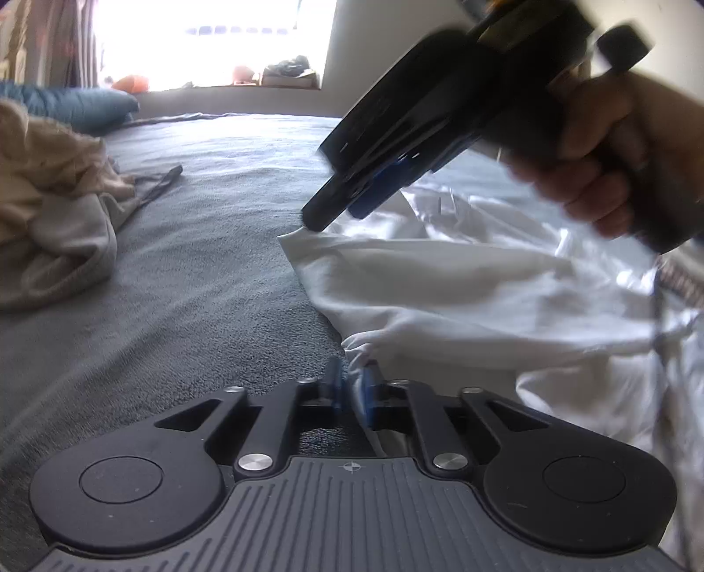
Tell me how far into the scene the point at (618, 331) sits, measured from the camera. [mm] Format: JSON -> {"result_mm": 216}
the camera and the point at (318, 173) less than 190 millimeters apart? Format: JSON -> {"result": false}
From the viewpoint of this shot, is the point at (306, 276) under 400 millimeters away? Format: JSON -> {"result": true}
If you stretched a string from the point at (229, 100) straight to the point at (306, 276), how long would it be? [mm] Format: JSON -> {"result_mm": 1903}
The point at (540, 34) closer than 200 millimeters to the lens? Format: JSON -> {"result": true}
